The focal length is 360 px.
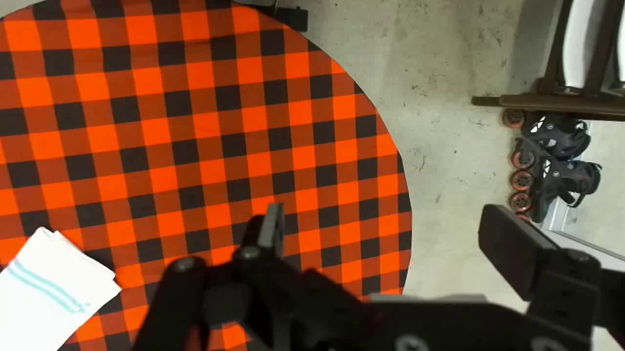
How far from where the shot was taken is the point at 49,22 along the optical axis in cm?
52.2

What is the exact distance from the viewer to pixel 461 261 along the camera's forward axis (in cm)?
170.6

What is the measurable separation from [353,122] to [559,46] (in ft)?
2.938

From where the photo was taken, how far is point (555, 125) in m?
1.524

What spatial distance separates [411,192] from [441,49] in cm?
60.8

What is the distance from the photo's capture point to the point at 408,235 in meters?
0.727

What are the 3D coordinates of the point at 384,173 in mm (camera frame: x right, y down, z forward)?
(136, -6, 688)

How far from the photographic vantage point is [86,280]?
23.43 inches

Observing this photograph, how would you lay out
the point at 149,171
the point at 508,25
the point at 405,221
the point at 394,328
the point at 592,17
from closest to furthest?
the point at 394,328
the point at 149,171
the point at 405,221
the point at 592,17
the point at 508,25

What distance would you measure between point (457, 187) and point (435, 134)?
27.3cm

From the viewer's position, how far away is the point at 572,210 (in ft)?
6.008

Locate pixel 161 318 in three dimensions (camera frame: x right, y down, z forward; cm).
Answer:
(-3.7, 3.4, 8.7)

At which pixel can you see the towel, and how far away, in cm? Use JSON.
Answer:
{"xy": [47, 291], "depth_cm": 58.6}

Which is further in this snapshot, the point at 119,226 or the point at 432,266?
the point at 432,266

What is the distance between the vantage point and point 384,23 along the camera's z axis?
1388 mm

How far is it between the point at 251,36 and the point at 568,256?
1.852 ft

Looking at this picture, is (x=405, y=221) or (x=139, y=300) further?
(x=405, y=221)

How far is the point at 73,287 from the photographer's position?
59.3 centimetres
